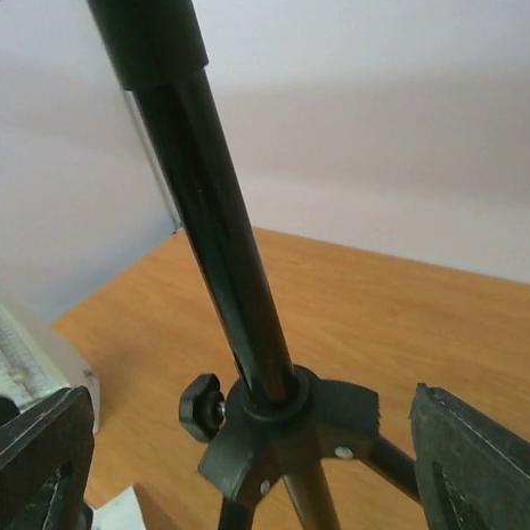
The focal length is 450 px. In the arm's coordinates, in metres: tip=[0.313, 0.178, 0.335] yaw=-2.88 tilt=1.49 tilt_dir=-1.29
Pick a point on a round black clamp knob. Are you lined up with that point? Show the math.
Round black clamp knob: at (202, 399)
Spot straight below the gripper: below the image
Offset right in the image ≈ -0.034 m
Offset up in the image ≈ 0.061 m
Image right, in the arm's axes = (cos(yaw), sin(yaw)) = (cos(-2.88), sin(-2.88)) = (-0.966, -0.259)
Image up, in the arm's axes = (-sin(yaw), cos(yaw)) = (0.259, -0.966)
Move = offset right · image right + offset up · image up = -0.034 · (-0.966, -0.259) + 0.061 · (0.259, -0.966) = (0.049, -0.050) m
Goal = tip + move = (0.313, 0.178) + (0.049, -0.050) = (0.362, 0.128) m
Length of the move = √(0.049² + (-0.050)²) = 0.070 m
Lined up (within 0.02 m)? 0.070 ≥ 0.02, so no
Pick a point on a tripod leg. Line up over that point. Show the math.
Tripod leg: at (309, 490)
Spot straight below the gripper: below the image
Offset right in the image ≈ 0.000 m
Offset up in the image ≈ 0.044 m
Image right, in the arm's axes = (cos(yaw), sin(yaw)) = (cos(-2.88), sin(-2.88)) = (-0.966, -0.259)
Image up, in the arm's axes = (-sin(yaw), cos(yaw)) = (0.259, -0.966)
Move = offset right · image right + offset up · image up = 0.000 · (-0.966, -0.259) + 0.044 · (0.259, -0.966) = (0.011, -0.043) m
Goal = tip + move = (0.313, 0.178) + (0.011, -0.043) = (0.324, 0.135) m
Length of the move = √(0.011² + (-0.043)²) = 0.044 m
Lined up to begin with (within 0.02 m)? 0.044 ≥ 0.02, so no
